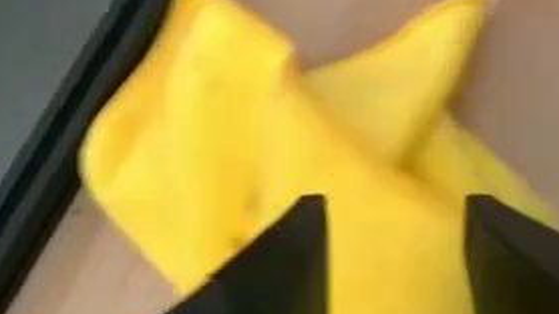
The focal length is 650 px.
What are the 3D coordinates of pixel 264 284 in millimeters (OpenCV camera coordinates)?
(-1, 14, 74)

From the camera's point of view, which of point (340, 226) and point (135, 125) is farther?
point (135, 125)

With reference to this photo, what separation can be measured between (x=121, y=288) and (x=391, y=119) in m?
0.132

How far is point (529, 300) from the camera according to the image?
0.254 ft

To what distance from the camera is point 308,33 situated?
260mm

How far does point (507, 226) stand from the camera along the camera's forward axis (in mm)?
89

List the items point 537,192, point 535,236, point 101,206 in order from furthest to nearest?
point 101,206, point 537,192, point 535,236

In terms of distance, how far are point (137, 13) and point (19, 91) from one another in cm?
113.1

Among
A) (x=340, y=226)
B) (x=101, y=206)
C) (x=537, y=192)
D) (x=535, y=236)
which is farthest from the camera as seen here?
(x=101, y=206)

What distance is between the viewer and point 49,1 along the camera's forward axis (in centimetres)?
133.2

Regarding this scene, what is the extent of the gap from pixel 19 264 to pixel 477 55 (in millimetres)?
199

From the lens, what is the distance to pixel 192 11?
0.799 feet

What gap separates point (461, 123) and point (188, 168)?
0.098 m

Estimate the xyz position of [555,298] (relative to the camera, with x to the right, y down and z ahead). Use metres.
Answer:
(0.031, 0.016, 0.070)

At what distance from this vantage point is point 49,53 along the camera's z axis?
1298mm

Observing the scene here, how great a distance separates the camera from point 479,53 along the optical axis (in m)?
0.234

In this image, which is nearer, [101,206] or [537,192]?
[537,192]

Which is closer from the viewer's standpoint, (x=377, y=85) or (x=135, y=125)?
(x=377, y=85)

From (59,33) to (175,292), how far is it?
115.3 cm

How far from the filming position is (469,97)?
0.233 m

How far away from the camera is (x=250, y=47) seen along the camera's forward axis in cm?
22.4

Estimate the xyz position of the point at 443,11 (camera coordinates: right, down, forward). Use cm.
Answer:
(5.5, -4.9, 21.2)

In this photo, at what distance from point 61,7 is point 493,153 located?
1241mm
